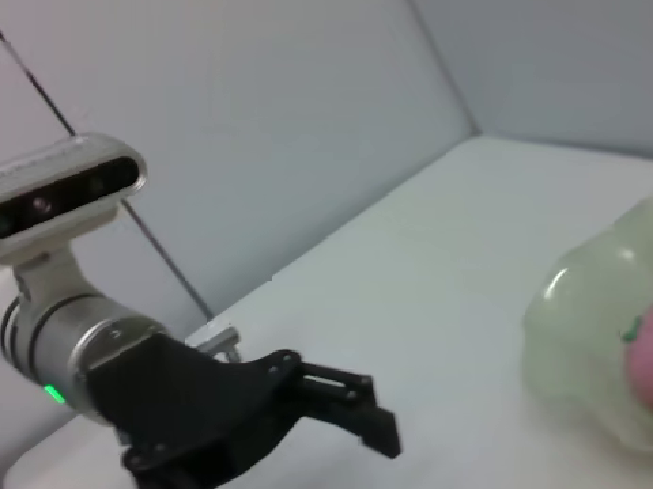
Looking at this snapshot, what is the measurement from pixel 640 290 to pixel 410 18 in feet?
1.52

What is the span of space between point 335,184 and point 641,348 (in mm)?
516

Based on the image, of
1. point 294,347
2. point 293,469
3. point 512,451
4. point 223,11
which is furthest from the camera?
point 223,11

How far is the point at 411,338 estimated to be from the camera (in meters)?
0.62

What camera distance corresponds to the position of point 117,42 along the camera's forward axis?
78.7 cm

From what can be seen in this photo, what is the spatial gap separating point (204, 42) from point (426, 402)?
1.441ft

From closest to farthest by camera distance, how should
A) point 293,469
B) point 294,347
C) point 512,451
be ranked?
point 512,451 < point 293,469 < point 294,347

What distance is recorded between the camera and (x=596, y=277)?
0.50 metres

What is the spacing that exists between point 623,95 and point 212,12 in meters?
0.39

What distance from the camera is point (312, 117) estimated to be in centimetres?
86.2

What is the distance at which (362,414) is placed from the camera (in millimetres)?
400

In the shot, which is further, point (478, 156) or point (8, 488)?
point (478, 156)

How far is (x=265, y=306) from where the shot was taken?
811mm

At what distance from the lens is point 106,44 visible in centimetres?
78.4

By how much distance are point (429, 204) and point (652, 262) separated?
33.7 centimetres

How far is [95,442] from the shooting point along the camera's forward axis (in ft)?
2.45

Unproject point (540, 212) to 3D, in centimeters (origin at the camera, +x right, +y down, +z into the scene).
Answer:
(18.1, -2.7, 69.0)

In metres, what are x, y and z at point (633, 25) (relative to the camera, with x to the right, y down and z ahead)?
(0.227, -0.163, 0.608)

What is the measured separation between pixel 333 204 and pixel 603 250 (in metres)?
0.42

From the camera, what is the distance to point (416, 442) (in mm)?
519

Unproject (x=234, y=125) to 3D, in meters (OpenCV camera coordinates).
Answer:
(-0.092, -0.120, 0.840)

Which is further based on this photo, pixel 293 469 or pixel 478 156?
pixel 478 156
